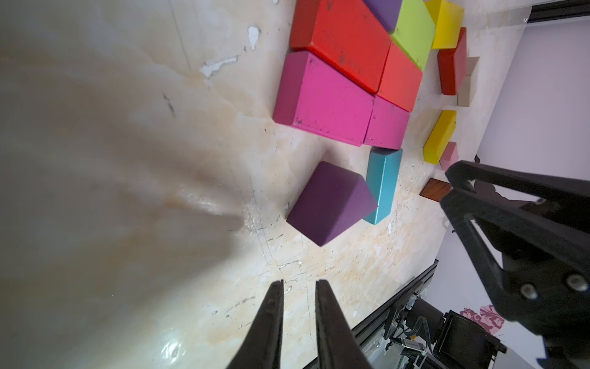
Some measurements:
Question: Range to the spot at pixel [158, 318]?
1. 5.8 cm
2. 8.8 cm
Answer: 2

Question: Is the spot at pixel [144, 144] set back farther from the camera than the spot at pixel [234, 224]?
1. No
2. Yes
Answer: 1

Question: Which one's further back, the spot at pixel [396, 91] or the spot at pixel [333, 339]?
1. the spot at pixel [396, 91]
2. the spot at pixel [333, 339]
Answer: 1

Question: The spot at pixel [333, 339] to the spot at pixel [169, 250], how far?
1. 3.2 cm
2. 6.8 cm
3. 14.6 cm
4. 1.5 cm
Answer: 2

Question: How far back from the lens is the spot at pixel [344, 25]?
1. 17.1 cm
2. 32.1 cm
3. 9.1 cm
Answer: 3

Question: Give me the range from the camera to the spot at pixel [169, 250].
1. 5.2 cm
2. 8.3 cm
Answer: 2

